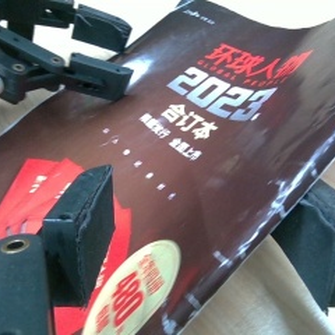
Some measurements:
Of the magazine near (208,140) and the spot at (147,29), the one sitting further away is the spot at (147,29).
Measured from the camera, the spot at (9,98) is seventeen centimetres away.
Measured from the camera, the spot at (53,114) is twenty-one centimetres away.
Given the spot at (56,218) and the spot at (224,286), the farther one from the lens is the spot at (224,286).
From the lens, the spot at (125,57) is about twenty-three centimetres away.
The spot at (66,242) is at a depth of seven centimetres.
